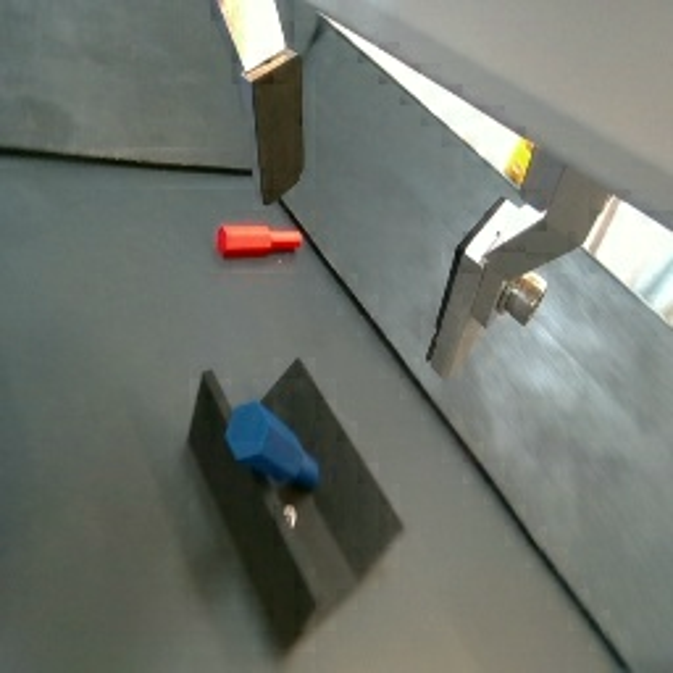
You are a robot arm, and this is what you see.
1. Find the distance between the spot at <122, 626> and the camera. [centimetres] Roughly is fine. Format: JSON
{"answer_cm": 20}
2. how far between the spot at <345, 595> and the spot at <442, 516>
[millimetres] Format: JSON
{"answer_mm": 117}
